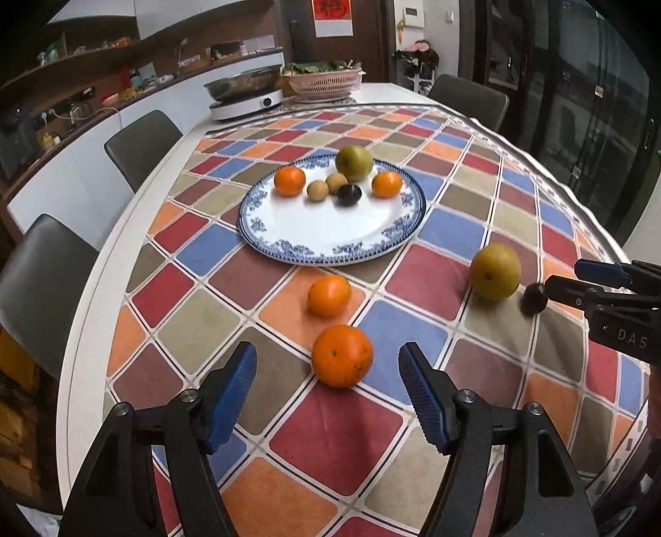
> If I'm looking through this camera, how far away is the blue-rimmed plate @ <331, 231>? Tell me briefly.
Estimated at 25.9 centimeters.
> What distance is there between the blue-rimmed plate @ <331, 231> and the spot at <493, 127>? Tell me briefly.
Just about 67.1 centimeters.
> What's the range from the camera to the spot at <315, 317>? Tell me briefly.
Estimated at 20.3 centimeters.
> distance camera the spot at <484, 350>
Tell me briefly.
Estimated at 16.8 centimeters.
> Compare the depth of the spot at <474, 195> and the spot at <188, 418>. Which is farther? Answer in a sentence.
The farther one is the spot at <474, 195>.
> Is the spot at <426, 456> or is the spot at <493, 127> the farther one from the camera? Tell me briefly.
Farther: the spot at <493, 127>
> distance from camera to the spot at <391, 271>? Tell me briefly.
Around 22.5 centimeters.
